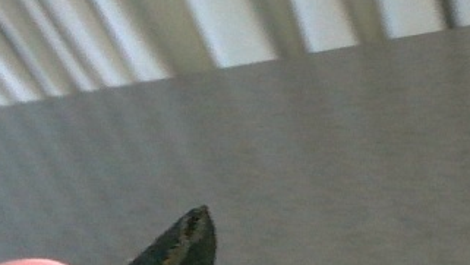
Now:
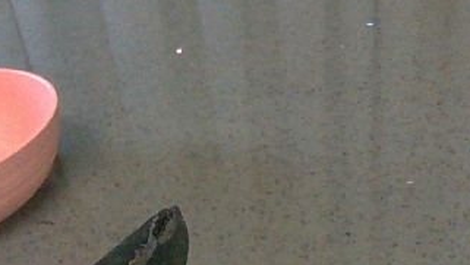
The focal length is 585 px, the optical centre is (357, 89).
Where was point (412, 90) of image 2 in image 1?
out of view
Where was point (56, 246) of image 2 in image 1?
out of view
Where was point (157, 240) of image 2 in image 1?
on the gripper
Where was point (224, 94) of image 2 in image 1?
[379, 241]
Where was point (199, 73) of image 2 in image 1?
[348, 213]
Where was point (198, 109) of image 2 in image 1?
out of view
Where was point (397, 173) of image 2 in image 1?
out of view
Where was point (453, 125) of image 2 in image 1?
out of view
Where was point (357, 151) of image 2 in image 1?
out of view
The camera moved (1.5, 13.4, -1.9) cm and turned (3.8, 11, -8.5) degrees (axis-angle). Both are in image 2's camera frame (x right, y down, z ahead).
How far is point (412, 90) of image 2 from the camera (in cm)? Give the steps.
Same point in image 1: out of view, so can't triangulate
Depth by eye ≈ 44.0 cm
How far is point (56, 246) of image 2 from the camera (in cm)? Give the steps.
Same point in image 1: out of view, so can't triangulate
Depth by eye ≈ 30.3 cm
